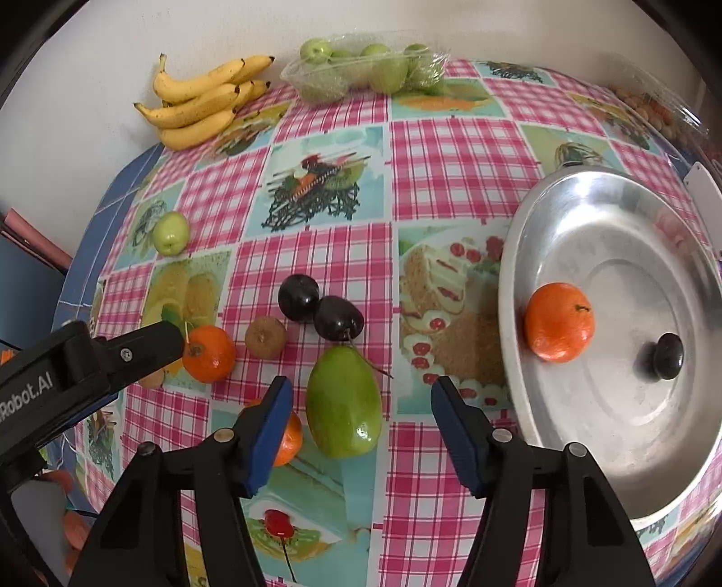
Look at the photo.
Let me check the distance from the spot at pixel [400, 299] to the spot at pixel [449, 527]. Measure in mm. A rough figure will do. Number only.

135

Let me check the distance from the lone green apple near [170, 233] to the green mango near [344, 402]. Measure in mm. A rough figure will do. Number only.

213

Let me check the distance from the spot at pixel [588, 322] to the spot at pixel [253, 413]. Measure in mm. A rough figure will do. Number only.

149

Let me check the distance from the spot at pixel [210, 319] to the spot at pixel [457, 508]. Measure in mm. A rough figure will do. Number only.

206

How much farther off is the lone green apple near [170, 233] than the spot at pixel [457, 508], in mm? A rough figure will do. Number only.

88

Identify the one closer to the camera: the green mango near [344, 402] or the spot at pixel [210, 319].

green mango near [344, 402]

